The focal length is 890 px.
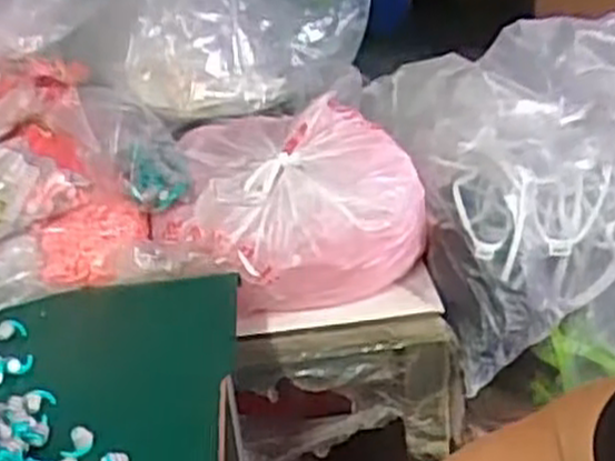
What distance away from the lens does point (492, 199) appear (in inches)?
34.35

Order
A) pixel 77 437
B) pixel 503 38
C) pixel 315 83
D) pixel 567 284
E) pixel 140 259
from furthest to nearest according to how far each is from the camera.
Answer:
1. pixel 315 83
2. pixel 503 38
3. pixel 567 284
4. pixel 140 259
5. pixel 77 437

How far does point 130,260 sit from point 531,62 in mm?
462

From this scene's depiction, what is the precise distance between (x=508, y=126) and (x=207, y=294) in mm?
351

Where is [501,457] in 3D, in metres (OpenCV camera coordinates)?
(0.088, 0.103, 0.397)

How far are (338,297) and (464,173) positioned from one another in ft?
0.60

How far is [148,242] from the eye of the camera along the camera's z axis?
2.503 ft

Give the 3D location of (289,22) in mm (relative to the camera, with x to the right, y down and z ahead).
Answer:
(-22, -252, 1119)

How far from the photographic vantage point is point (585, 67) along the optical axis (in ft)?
3.10

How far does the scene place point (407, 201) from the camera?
0.79 meters

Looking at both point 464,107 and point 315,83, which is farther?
point 315,83

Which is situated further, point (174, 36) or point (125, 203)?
point (174, 36)

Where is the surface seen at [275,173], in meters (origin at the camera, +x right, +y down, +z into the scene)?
(-0.028, -0.048, 0.768)

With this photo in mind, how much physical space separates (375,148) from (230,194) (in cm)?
13.7

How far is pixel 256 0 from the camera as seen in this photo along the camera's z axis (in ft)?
3.57

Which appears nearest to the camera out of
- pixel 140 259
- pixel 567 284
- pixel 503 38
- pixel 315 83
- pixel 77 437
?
pixel 77 437

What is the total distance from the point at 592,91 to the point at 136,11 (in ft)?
1.59

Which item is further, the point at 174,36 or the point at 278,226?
the point at 174,36

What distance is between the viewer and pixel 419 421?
0.82m

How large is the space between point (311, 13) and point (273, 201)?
15.86 inches

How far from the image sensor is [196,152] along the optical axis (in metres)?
0.85

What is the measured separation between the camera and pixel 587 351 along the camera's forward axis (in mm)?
871

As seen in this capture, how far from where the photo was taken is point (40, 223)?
733mm
